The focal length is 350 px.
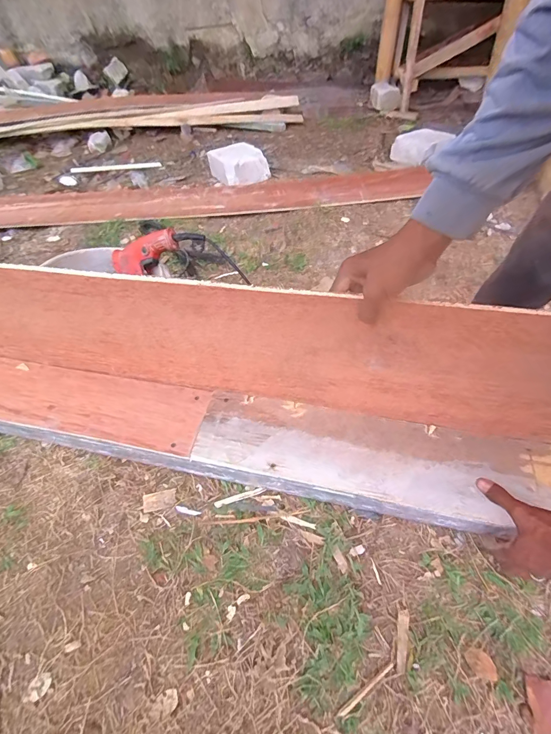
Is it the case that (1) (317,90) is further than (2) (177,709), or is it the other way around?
(1) (317,90)

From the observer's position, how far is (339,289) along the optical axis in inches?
15.77

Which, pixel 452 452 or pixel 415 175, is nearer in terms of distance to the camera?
pixel 452 452

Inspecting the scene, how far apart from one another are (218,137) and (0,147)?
1261 millimetres

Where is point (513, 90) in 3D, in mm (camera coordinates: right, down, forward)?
(182, -211, 270)

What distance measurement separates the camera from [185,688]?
434 millimetres

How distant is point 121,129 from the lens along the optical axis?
2087 mm

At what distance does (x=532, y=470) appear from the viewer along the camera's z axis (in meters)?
0.505

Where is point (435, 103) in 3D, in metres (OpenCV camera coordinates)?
(0.933, -1.544, 2.070)

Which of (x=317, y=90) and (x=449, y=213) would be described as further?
(x=317, y=90)

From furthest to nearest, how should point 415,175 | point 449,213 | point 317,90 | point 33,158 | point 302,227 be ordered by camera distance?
point 317,90 > point 33,158 > point 415,175 > point 302,227 > point 449,213

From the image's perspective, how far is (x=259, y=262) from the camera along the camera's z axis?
3.500 feet

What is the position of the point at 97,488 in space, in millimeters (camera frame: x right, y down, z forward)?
(-314, 216, 627)

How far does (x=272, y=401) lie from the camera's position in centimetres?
61.3

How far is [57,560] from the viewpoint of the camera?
0.543 m

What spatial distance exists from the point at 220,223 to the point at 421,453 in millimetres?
1080

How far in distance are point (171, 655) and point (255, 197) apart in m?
1.381

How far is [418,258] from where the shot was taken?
34.0 cm

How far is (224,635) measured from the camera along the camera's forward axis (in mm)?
467

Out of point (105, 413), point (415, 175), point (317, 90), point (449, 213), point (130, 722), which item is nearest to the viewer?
point (449, 213)

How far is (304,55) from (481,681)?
294.7 cm

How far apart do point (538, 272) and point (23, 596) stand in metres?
0.889

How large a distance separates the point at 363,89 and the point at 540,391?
8.301 ft
